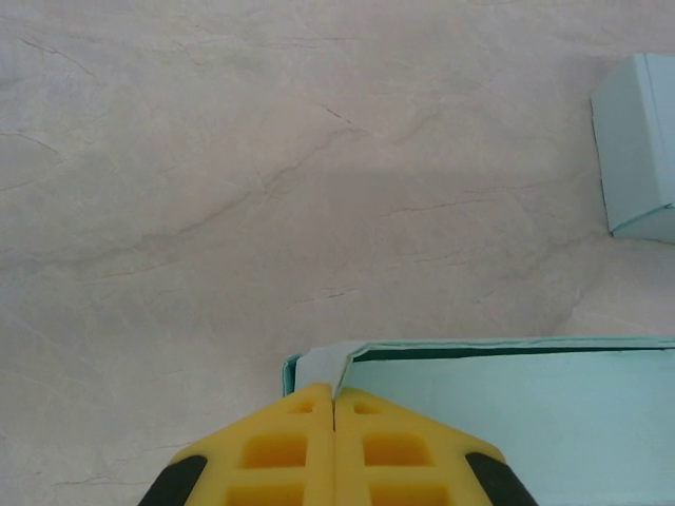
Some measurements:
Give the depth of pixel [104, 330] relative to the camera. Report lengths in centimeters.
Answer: 20.8 cm, roughly.
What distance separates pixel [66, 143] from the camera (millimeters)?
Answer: Its depth is about 235 mm.
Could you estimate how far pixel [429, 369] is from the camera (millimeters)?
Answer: Maybe 104 mm.
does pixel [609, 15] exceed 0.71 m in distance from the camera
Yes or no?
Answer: no
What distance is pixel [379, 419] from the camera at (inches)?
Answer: Looks like 2.9 in.
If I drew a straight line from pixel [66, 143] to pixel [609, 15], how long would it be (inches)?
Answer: It comes to 15.2 in.
